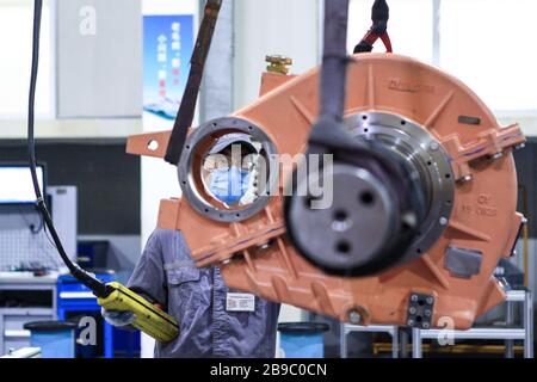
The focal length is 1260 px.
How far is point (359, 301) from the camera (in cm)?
265.7
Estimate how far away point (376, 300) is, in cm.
267.2
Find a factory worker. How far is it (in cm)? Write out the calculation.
Location: (205, 284)
Opposite edges: (201, 356), (217, 141)
Span in the image = √((217 - 201)² + (356 - 141)²) = 216 px
True span ≈ 74.0 cm
Depth = focal length · true span / span in the image = 1260 · 74.0 / 216 = 431.7 cm
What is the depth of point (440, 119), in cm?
267.0
